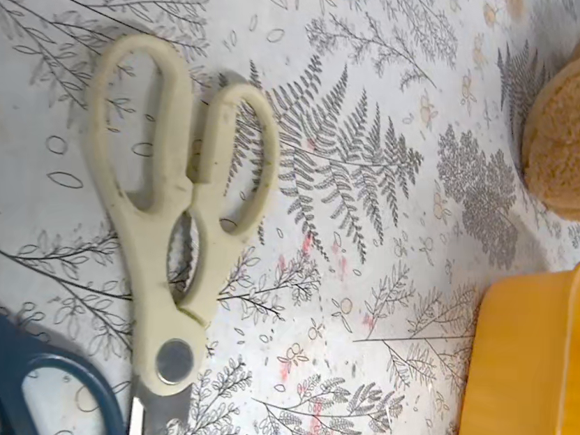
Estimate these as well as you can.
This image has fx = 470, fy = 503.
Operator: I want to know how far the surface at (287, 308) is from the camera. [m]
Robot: 0.221
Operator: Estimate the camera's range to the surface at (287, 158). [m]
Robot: 0.229
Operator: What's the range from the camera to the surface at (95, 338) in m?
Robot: 0.161
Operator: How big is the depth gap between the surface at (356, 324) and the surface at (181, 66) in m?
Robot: 0.069
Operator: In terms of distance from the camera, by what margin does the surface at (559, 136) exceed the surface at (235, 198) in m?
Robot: 0.158
